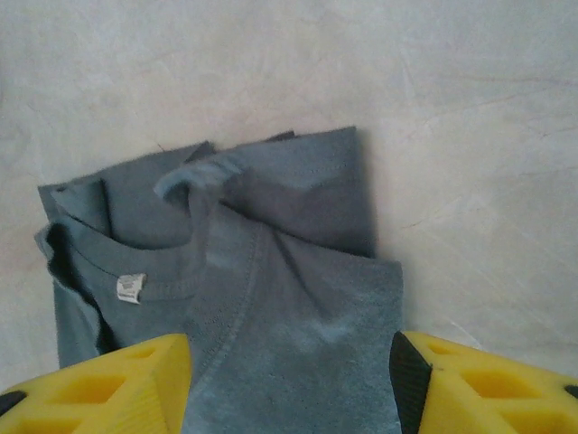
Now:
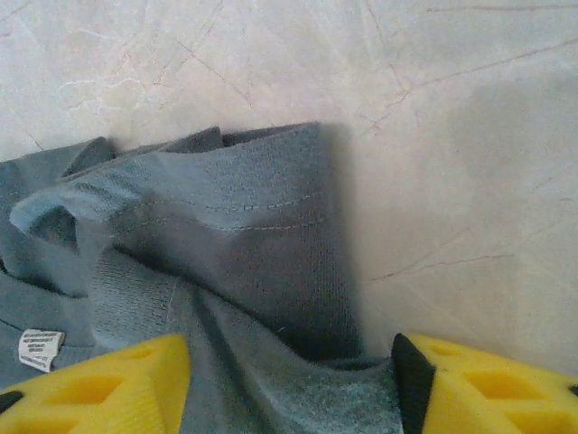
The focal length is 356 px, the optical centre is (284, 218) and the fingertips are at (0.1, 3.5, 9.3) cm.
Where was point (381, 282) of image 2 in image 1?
[408, 229]
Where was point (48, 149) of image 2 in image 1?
[167, 150]
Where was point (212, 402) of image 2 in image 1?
[289, 305]
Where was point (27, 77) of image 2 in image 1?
[160, 100]
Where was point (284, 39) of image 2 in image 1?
[356, 86]
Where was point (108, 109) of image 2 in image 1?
[224, 122]
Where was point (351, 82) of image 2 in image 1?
[395, 112]
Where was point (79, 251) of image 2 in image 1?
[190, 211]
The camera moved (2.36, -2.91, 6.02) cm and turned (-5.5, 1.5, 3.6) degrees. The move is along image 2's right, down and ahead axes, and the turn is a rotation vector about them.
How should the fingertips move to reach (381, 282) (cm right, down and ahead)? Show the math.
Match in image 1: (408, 229)
Lens distortion: small
With the camera's turn undone = (408, 229) rotated by (5.5, -1.5, -3.6) degrees = (397, 187)
Parallax in y = 187 - 282 = -95 px
Pixels from centre = 187 - 218 = -31 px
Depth = (focal length * move down - pixels from centre * move ahead) / parallax = (356 * (-2.91) - (-31) * 6.02) / (-95) = (-1035.96 - (-186.62)) / (-95) = -849.34 / (-95) = 8.9 cm
Right of the camera = (x - centre x) * depth / focal length = (381 - 284) * 8.9 / 356 = 2.4 cm
Down from the camera = (y - centre y) * depth / focal length = (282 - 218) * 8.9 / 356 = 1.6 cm
Offset = (right, down, depth) - fingertips = (2.4, 1.6, 8.9) - (0.1, 3.5, 9.3) = (2.3, -1.9, -0.4) cm
Would closing now pinch that exact spot? maybe
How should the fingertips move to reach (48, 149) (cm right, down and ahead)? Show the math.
Match in image 1: (167, 150)
Lens distortion: small
With the camera's turn undone = (167, 150) rotated by (5.5, -1.5, -3.6) degrees = (149, 121)
Parallax in x = 149 - 48 = 101 px
Pixels from centre = 149 - 284 = -135 px
Depth = (focal length * move right - pixels from centre * move ahead) / parallax = (356 * 2.36 - (-135) * 6.02) / 101 = (840.16 - (-812.7)) / 101 = 1652.86 / 101 = 16.4 cm
Right of the camera: about -11.1 cm
Down from the camera: about -3.2 cm
Offset = (right, down, depth) - fingertips = (-11.1, -3.2, 16.4) - (0.1, 3.5, 9.3) = (-11.2, -6.7, 7.1) cm
Would closing now pinch that exact spot? no
